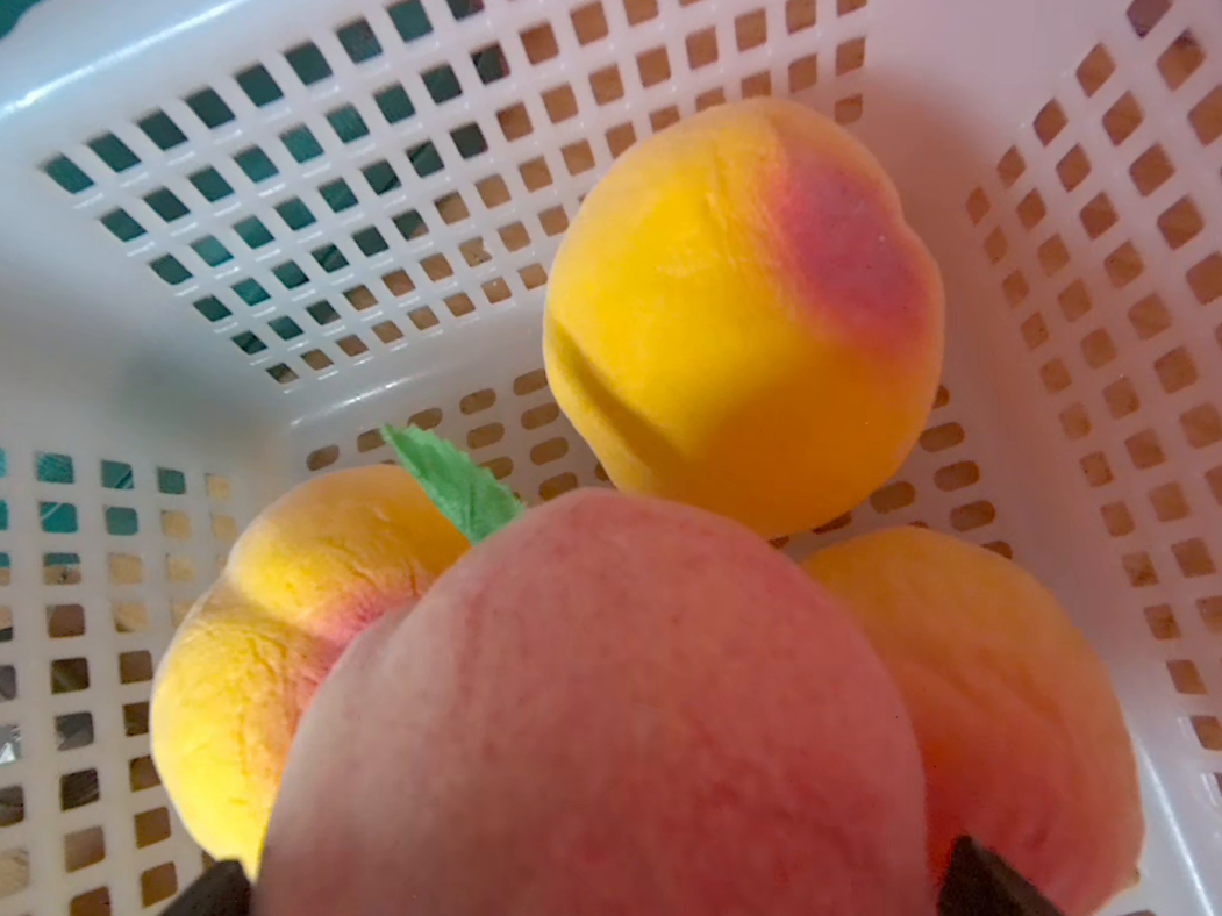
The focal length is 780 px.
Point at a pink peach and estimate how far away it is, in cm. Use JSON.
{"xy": [594, 738], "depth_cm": 7.7}
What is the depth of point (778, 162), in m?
0.137
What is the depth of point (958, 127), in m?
0.179
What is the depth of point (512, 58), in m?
0.155
